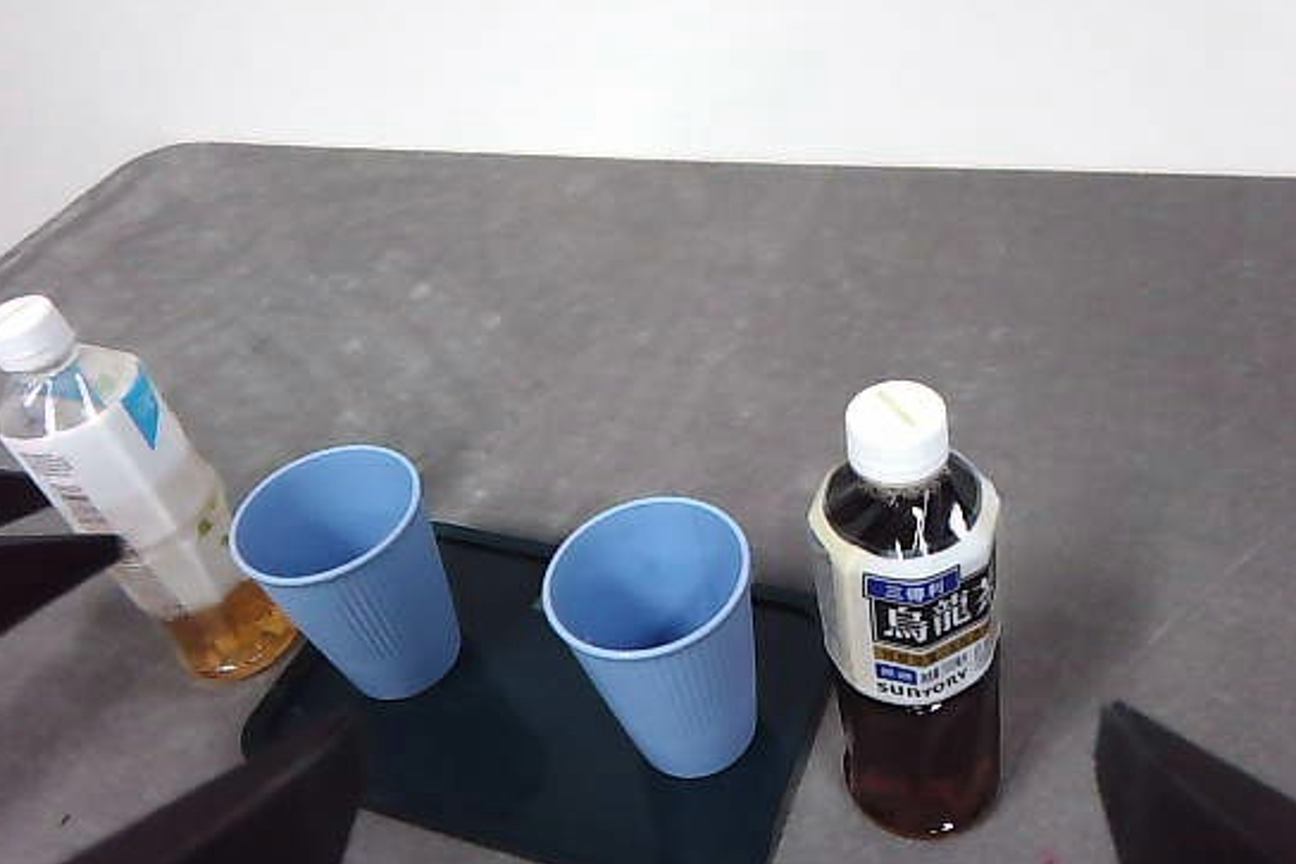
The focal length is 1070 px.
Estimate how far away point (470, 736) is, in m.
0.51
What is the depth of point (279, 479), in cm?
49.2
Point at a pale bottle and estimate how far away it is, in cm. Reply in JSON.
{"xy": [127, 501], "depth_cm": 46.7}
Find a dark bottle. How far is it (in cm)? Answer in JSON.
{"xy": [906, 608], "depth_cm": 33.8}
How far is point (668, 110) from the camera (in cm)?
85.1
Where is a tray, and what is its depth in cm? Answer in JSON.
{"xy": [546, 786], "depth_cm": 48.2}
